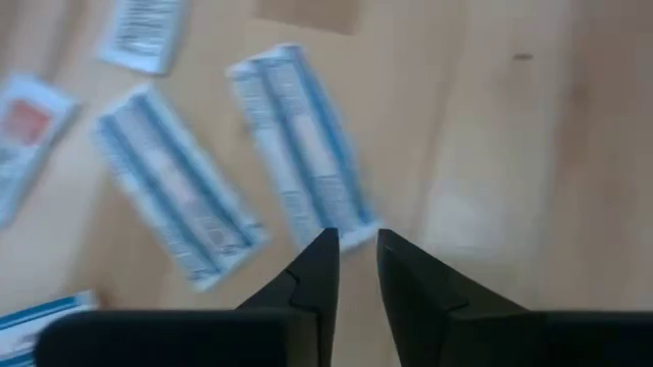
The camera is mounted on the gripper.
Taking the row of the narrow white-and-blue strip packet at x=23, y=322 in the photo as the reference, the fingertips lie above it.
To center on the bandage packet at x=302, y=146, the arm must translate left.
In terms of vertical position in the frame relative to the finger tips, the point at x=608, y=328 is further down.
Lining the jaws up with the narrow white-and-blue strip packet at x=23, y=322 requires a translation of 12.8 cm left and 3.9 cm down.
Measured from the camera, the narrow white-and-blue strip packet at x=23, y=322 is 12.8 cm away.
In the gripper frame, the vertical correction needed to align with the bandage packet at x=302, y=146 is 2.3 cm up.
